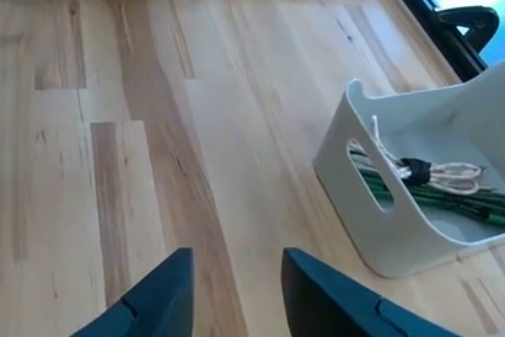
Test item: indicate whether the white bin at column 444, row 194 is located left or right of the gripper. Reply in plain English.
My answer: right.

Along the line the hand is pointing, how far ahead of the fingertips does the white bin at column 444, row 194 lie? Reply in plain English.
21.3 cm in the pointing direction.

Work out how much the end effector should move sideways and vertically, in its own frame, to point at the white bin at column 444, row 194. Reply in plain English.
It's 18.8 cm right and 5.9 cm down in the gripper's frame.

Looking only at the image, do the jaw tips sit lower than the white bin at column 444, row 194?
Yes.

